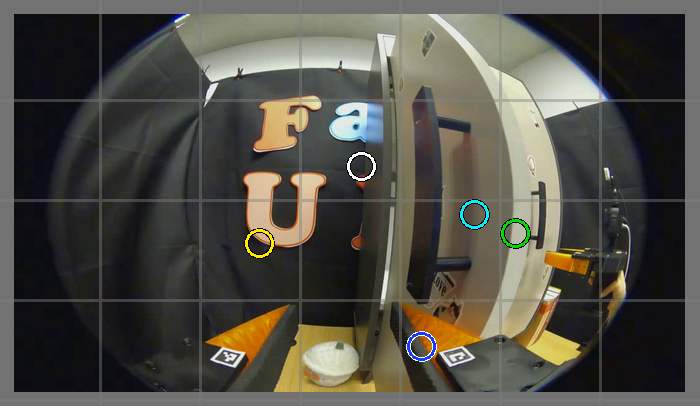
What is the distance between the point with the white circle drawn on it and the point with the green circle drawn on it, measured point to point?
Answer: 67.2cm
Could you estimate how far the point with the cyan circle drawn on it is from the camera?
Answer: 12.5cm
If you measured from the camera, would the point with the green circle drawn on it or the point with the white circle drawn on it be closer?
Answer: The point with the green circle drawn on it
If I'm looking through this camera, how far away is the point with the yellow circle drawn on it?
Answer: 69.0cm
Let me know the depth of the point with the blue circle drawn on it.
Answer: 7.5cm
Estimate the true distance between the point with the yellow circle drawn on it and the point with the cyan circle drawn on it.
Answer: 73.0cm
